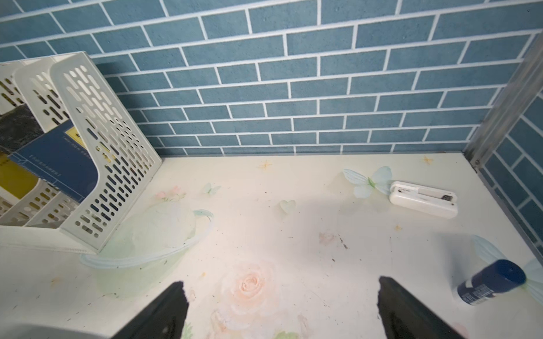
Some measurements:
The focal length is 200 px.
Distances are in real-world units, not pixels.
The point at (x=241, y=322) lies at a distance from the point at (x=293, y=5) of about 49.2 centimeters.
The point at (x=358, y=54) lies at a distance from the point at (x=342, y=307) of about 41.5 centimeters.
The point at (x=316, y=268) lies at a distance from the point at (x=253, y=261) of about 11.2 centimeters.
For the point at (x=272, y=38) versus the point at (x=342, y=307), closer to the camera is the point at (x=342, y=307).
